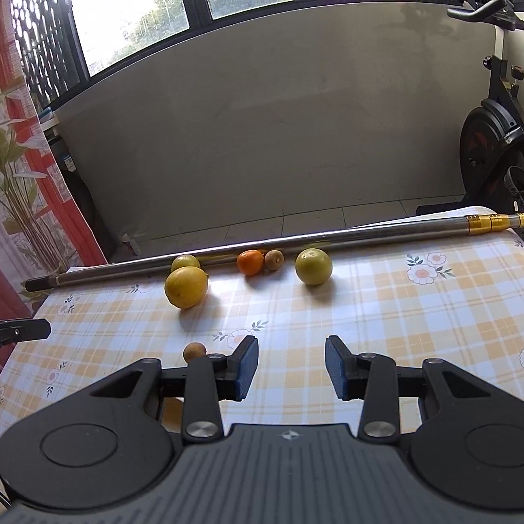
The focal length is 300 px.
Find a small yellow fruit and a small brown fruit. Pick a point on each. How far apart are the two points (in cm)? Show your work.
Small yellow fruit: at (185, 286), depth: about 38.0 cm
Small brown fruit: at (275, 257), depth: about 42.1 cm
Offset across the image: about 12.3 cm
Depth offset = 42.1 - 38.0 = 4.1 cm
Straight-line distance = sqrt(offset across the image^2 + depth offset^2) = sqrt(12.3^2 + 4.1^2) = 13.0 cm
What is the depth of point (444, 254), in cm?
37.9
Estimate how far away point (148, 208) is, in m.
1.55
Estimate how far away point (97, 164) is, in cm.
137.3
